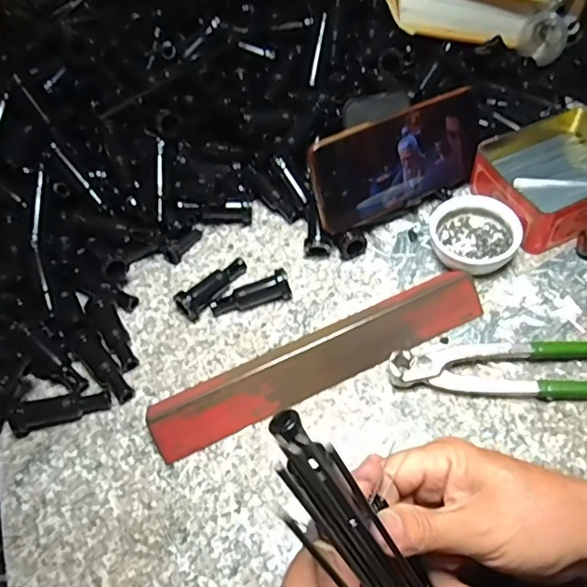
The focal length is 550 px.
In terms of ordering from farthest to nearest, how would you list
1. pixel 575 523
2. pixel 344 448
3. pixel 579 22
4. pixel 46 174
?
pixel 579 22 → pixel 46 174 → pixel 344 448 → pixel 575 523

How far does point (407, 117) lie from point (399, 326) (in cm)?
17.6

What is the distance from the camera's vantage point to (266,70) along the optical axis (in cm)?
50.8

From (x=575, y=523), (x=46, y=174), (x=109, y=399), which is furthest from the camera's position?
(x=46, y=174)

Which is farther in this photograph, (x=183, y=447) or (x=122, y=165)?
(x=122, y=165)

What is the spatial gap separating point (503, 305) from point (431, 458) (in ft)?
0.648

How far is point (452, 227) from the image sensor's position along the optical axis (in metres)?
0.472

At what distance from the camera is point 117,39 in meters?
0.519

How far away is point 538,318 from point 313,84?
290 mm

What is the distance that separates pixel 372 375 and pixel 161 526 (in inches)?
6.94

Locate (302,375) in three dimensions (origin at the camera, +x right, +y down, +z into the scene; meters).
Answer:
(0.007, 0.059, 0.394)

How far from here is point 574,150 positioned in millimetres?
516

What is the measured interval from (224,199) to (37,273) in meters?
0.163

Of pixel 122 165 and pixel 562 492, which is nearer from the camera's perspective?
pixel 562 492

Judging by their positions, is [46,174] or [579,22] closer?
[46,174]

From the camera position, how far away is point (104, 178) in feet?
1.646

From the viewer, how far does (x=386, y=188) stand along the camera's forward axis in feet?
1.532

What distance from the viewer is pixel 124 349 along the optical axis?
0.435 metres

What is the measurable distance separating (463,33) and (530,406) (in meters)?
0.417

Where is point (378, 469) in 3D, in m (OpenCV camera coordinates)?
(0.042, 0.087, 0.265)

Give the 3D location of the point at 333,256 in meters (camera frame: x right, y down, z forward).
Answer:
(0.036, -0.032, 0.480)

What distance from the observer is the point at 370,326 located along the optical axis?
1.326 ft

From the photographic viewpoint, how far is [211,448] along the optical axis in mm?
386
